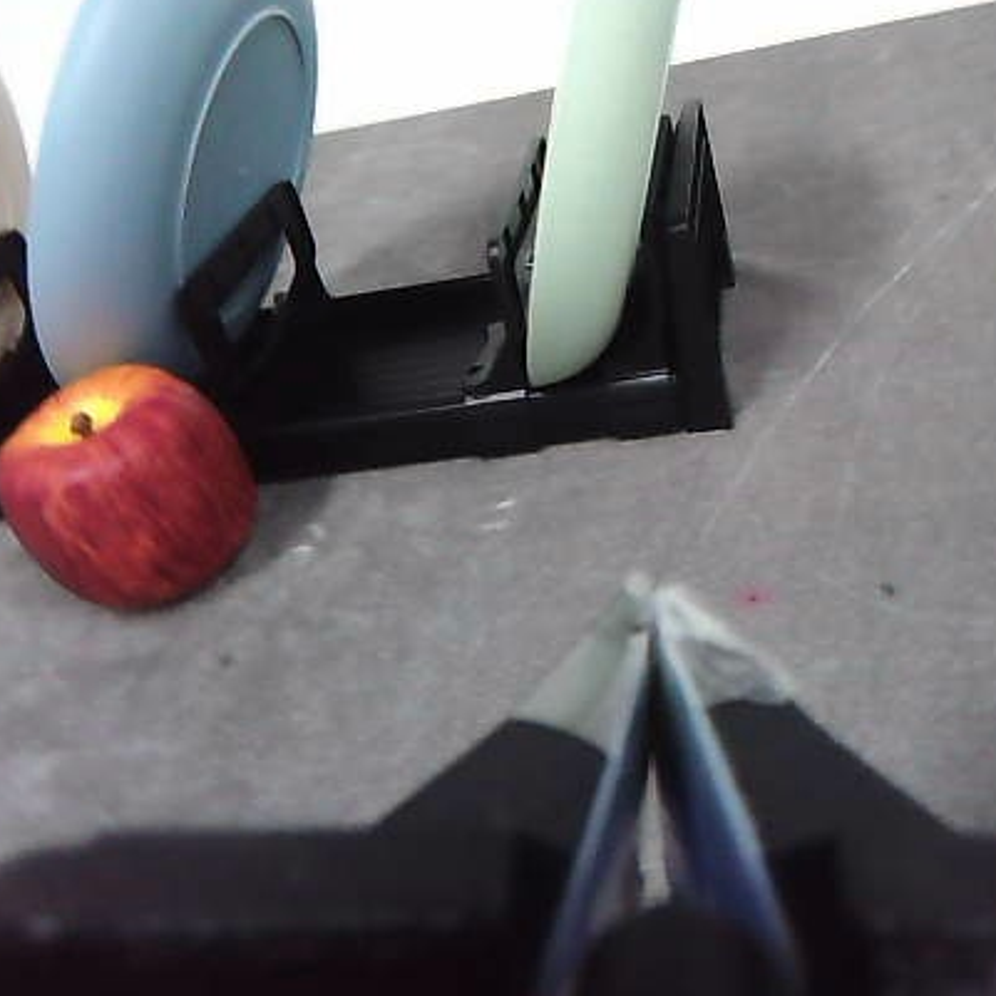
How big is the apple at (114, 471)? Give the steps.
True size ~ 7.6 cm
Edge pixels: (48, 398), (211, 578)
Apparent size = sqrt((211 - 48)**2 + (578 - 398)**2) = 243 px
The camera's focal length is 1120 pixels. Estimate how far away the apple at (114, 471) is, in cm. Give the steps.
Distance = focal length * true size / apparent size = 1120 * 7.6 / 243 = 35.0 cm
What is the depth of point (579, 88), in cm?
30.0
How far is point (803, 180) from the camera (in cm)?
54.0
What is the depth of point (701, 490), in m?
0.356
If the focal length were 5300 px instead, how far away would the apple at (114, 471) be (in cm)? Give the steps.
Distance = focal length * true size / apparent size = 5300 * 7.6 / 243 = 165.8 cm
